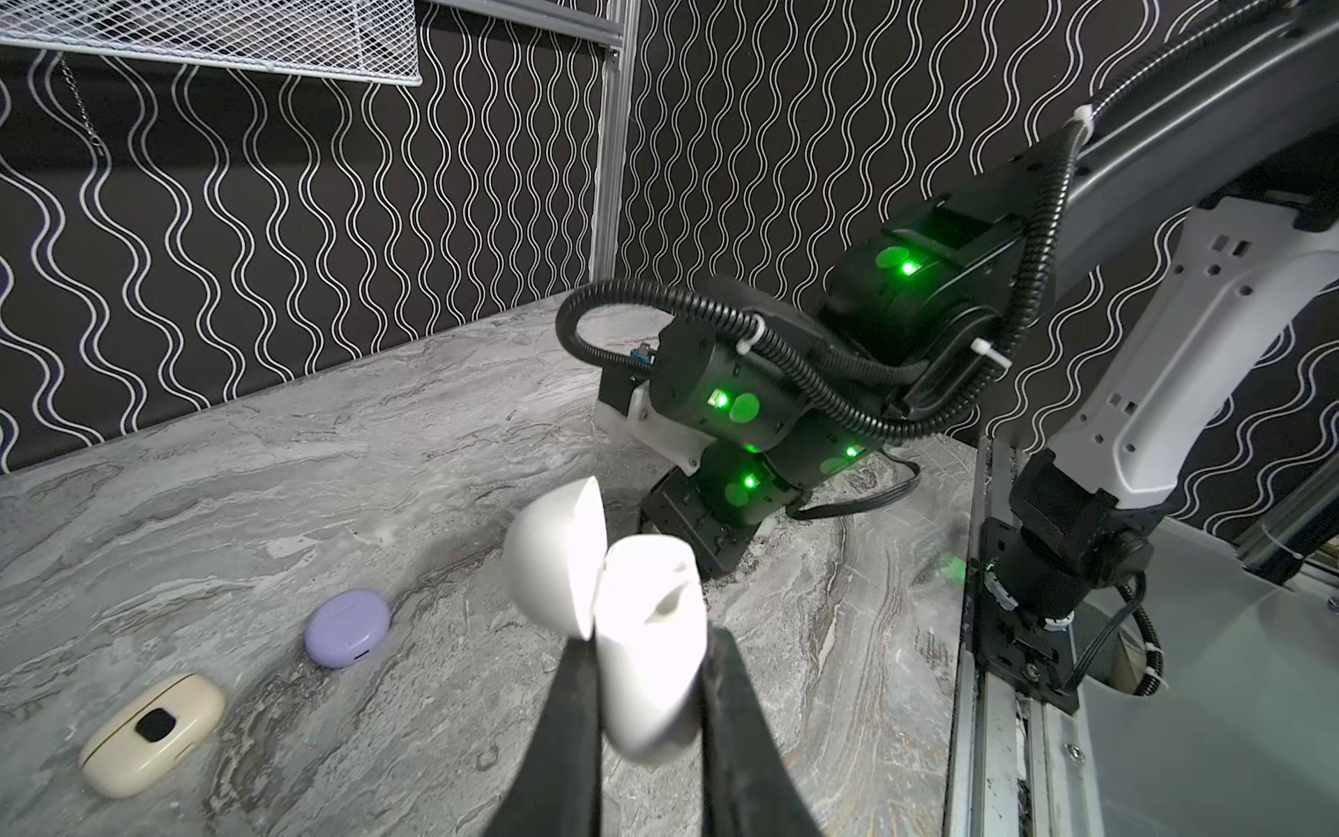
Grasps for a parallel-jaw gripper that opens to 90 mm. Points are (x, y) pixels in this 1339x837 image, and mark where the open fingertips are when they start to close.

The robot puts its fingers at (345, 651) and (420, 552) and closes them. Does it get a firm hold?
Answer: No

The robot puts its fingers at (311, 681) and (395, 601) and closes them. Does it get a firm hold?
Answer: Yes

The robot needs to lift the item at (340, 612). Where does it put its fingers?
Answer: [[290, 664], [406, 605]]

